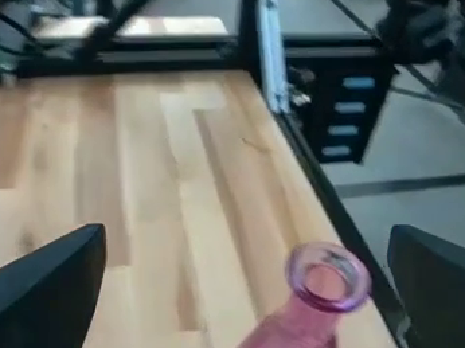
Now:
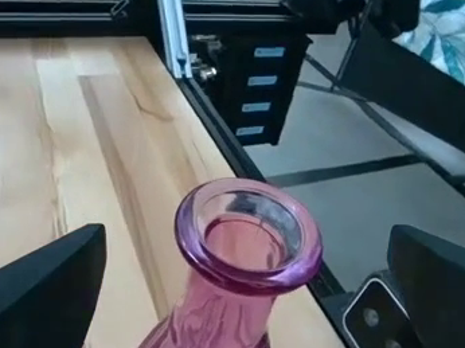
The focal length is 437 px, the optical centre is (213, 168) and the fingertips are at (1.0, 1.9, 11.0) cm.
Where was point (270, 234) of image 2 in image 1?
[342, 277]
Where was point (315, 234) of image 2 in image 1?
[367, 281]
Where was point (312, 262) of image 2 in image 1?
[359, 298]
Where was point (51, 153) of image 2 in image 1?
[176, 178]
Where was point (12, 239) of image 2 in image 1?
[153, 247]
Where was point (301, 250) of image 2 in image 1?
[356, 290]
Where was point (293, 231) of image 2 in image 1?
[355, 278]
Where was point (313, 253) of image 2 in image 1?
[362, 292]
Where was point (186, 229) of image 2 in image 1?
[294, 269]
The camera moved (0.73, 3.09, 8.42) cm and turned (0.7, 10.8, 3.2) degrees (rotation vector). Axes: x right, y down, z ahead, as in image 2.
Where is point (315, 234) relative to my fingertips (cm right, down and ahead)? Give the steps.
In image 1: (367, 281)
Lens distortion: small
Corrected for the turn = (367, 281) rotated by (-0.7, -10.8, -3.2) degrees = (285, 275)
Disparity in y = 275 - 234 = 41 px
Pixels from centre = 275 - 168 = 107 px
Depth = (focal length · move down - pixels from centre · move ahead) / disparity = (437 · 3.09 - 107 · 8.42) / 41 = (1350.33 - 900.94) / 41 = 449.39 / 41 = 11.0 cm
Right of the camera = (x - centre x) · depth / focal length = (315 - 213) · 11.0 / 437 = 2.6 cm
Down from the camera = (y - centre y) · depth / focal length = (234 - 168) · 11.0 / 437 = 1.7 cm
From the fingertips = (right, down, depth) - fingertips = (2.6, 1.7, 11.0) - (1.0, 1.9, 11.0) = (1.6, -0.2, 0.0) cm
Between the fingers? yes
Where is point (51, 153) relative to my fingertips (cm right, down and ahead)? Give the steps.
In image 1: (176, 178)
Lens distortion: small
Corrected for the turn = (176, 178) rotated by (-0.7, -10.8, -3.2) degrees = (91, 188)
Disparity in x = 91 - 51 = 40 px
Pixels from centre = 91 - 213 = -122 px
Depth = (focal length · move right - pixels from centre · move ahead) / disparity = (437 · 0.73 - (-122) · 8.42) / 40 = (319.01 - (-1027.24)) / 40 = 1346.25 / 40 = 33.7 cm
Right of the camera = (x - centre x) · depth / focal length = (51 - 213) · 33.7 / 437 = -12.5 cm
Down from the camera = (y - centre y) · depth / focal length = (153 - 168) · 33.7 / 437 = -1.2 cm
From the fingertips = (right, down, depth) - fingertips = (-12.5, -1.2, 33.7) - (1.0, 1.9, 11.0) = (-13.5, -3.1, 22.7) cm
Between the fingers? no
